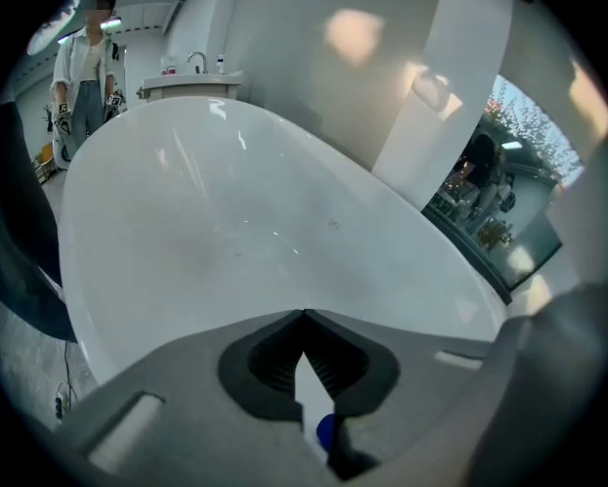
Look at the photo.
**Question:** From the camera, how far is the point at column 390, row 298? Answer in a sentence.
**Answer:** Relative to the camera, the point at column 390, row 298 sits at a depth of 48 centimeters.

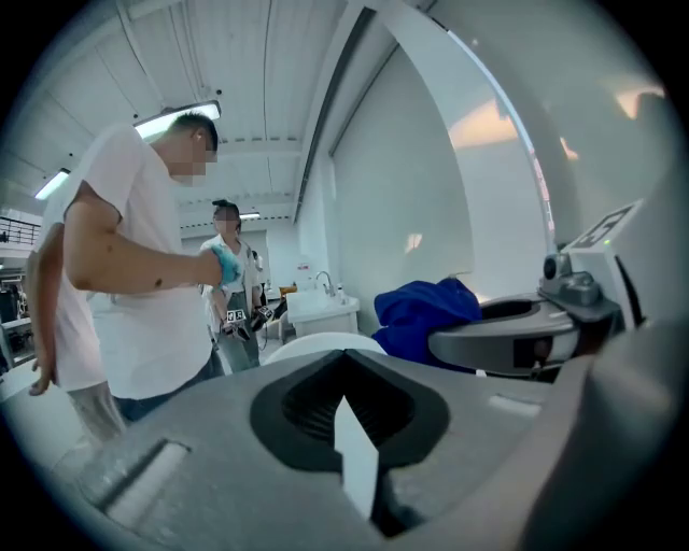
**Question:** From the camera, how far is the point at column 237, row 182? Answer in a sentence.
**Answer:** Relative to the camera, the point at column 237, row 182 sits at a depth of 251 centimeters.

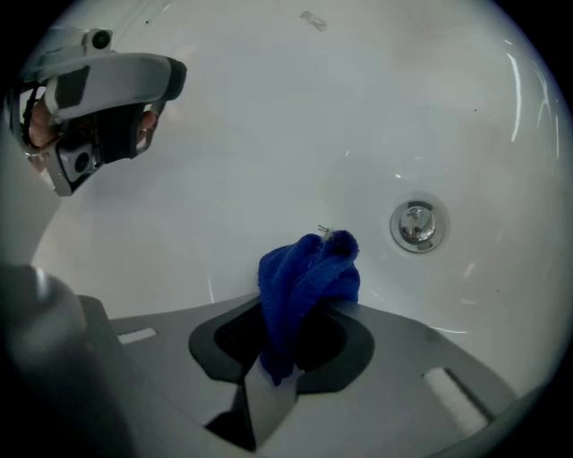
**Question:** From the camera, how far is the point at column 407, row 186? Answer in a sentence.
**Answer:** Relative to the camera, the point at column 407, row 186 sits at a depth of 14 centimeters.

